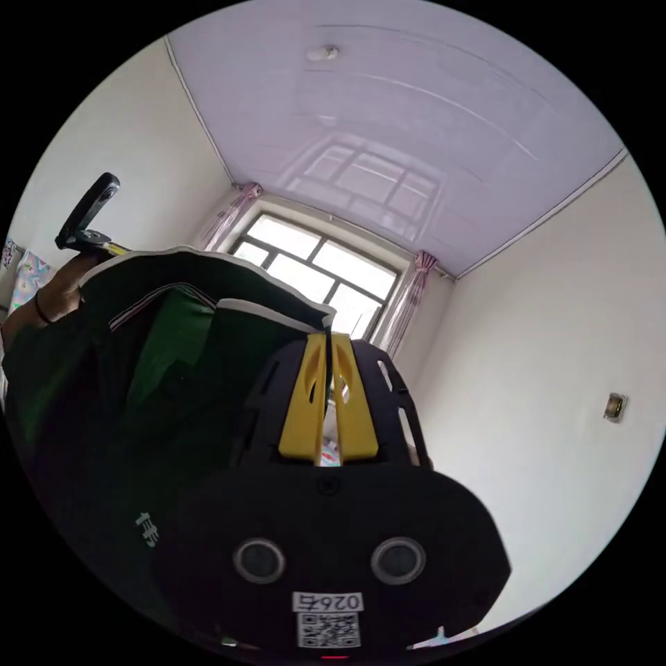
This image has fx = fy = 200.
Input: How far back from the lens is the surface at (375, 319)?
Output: 2.766 m
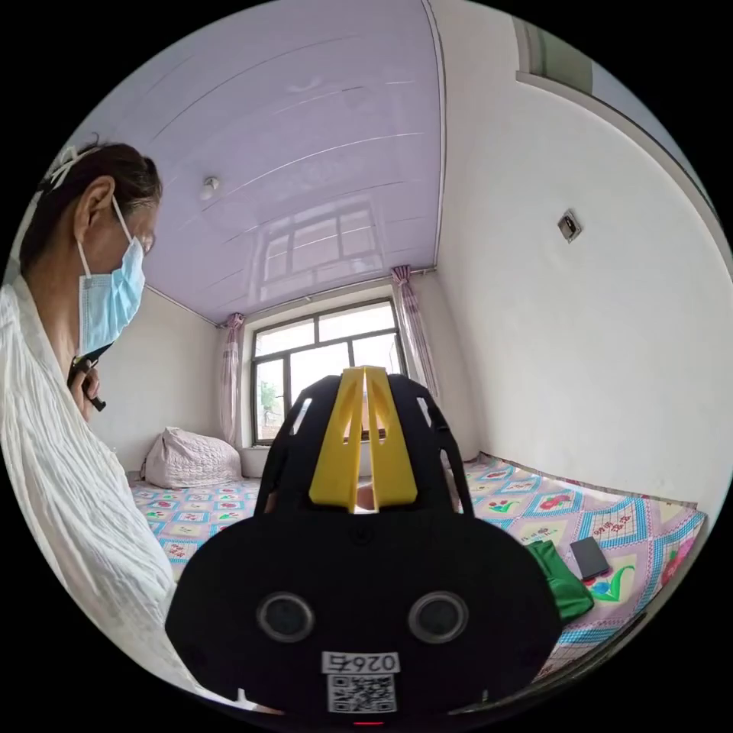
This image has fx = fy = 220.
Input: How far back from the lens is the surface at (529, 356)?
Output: 1.245 m
